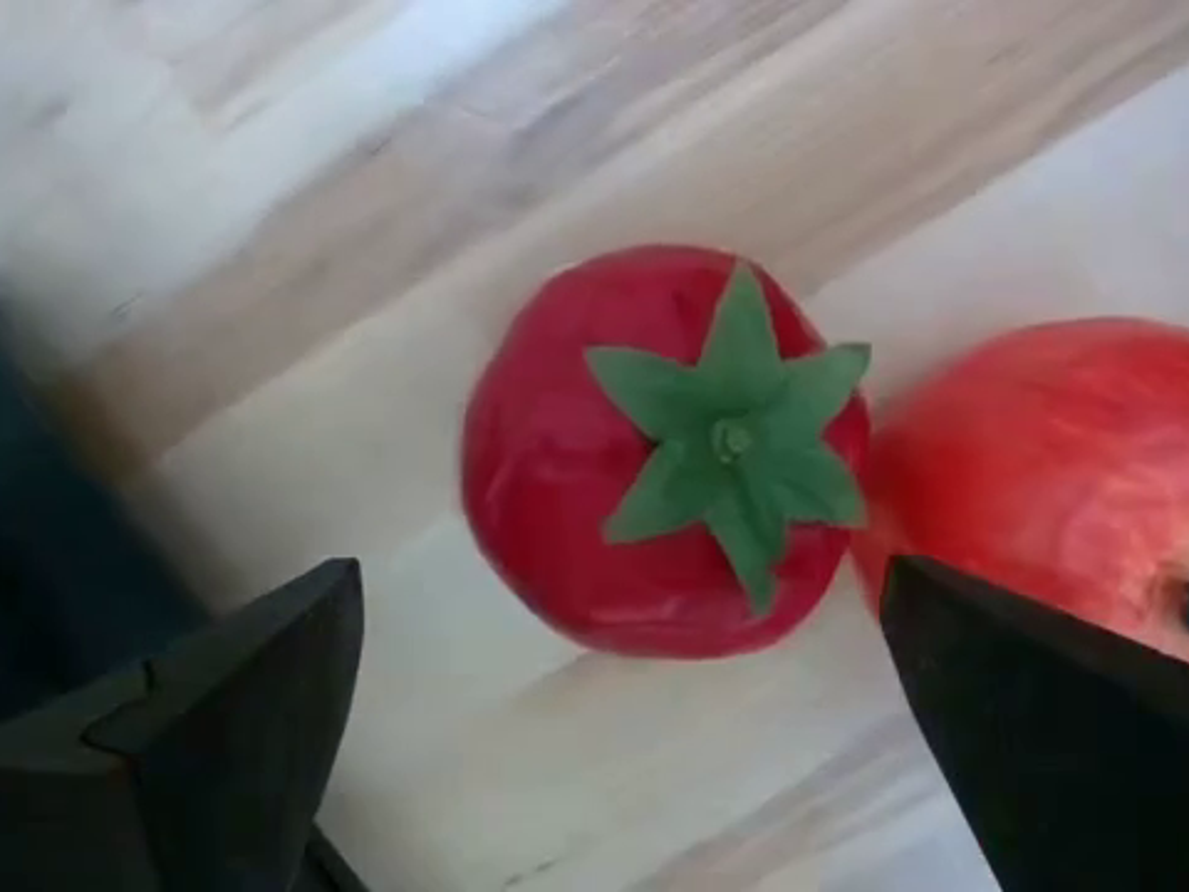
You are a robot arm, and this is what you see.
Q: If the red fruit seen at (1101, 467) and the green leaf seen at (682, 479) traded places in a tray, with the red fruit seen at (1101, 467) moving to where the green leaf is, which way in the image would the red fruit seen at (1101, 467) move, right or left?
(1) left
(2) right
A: 1
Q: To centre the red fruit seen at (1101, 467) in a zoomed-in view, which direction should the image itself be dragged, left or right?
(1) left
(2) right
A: 1
